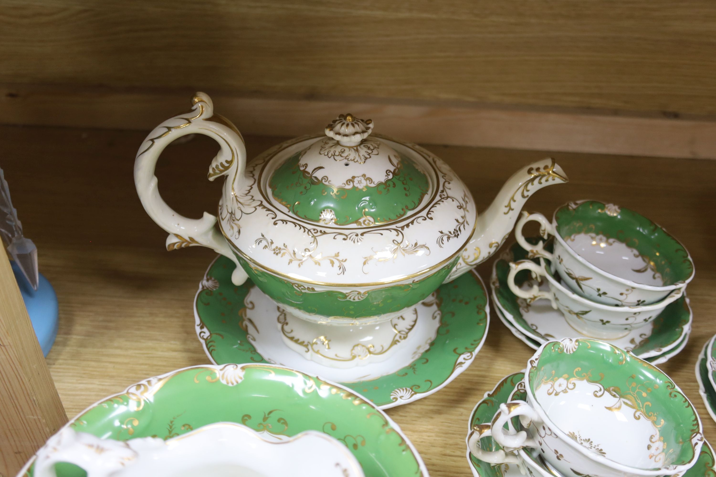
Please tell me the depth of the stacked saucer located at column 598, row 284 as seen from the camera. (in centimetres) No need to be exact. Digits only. 57
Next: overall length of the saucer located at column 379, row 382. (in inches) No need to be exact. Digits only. 7
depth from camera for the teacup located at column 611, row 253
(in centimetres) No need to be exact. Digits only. 64
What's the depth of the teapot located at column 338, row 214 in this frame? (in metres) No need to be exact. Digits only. 0.52
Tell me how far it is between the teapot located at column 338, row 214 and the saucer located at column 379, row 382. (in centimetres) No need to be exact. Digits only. 11
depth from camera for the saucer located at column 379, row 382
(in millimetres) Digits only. 553
